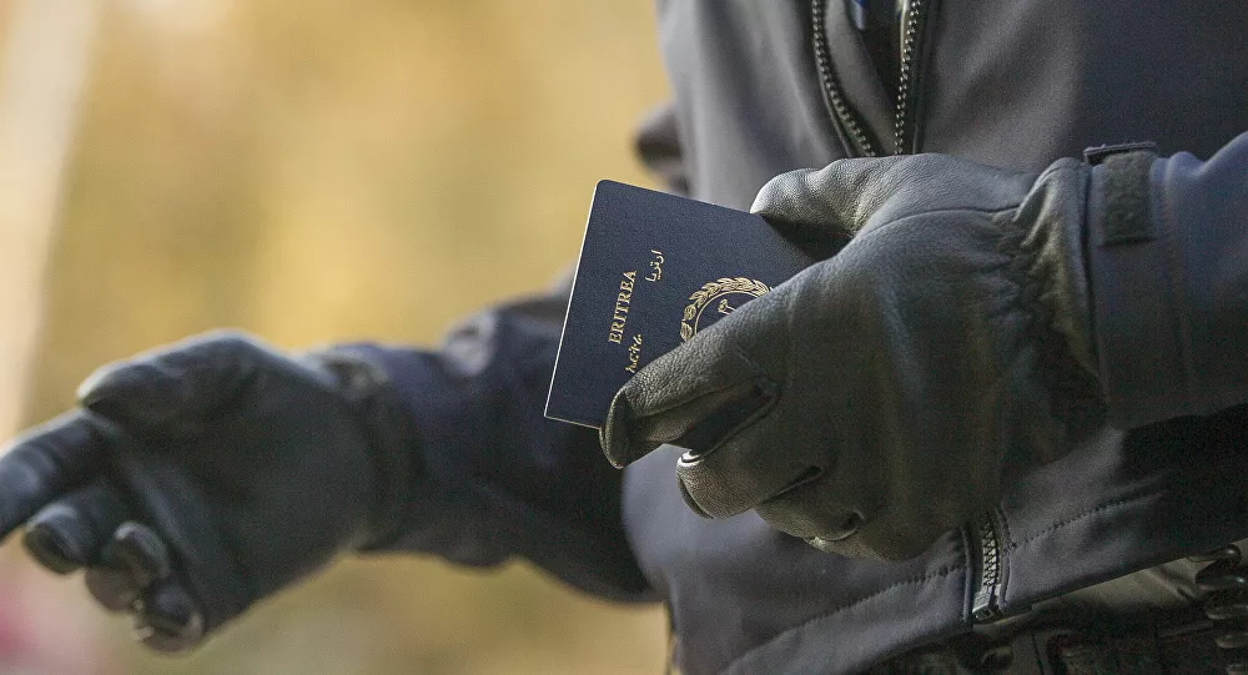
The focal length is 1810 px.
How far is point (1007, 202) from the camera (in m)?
0.593
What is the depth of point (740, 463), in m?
0.606
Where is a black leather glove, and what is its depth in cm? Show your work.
Position in the image: (886, 357)
Endpoints: (680, 484), (1081, 233)
Size in the image = sqrt((1081 - 680)**2 + (484 - 233)**2) = 473 px
Physical size ~ 15.4 cm
Depth = focal length * physical size / size in the image = 1810 * 15.4 / 473 = 58.9 cm
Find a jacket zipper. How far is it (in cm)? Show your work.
Position in the image: (987, 569)
Endpoints: (986, 620), (989, 512)
Size in the image = sqrt((989 - 986)**2 + (620 - 512)**2) = 108 px
Physical size ~ 3.9 cm
Depth = focal length * physical size / size in the image = 1810 * 3.9 / 108 = 65.4 cm
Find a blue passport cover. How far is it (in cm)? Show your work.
Position in the image: (655, 288)
Endpoints: (546, 408), (743, 211)
Size in the image = sqrt((743 - 546)**2 + (408 - 211)**2) = 279 px
Physical size ~ 9.8 cm
Depth = focal length * physical size / size in the image = 1810 * 9.8 / 279 = 63.6 cm
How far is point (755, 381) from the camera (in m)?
0.594
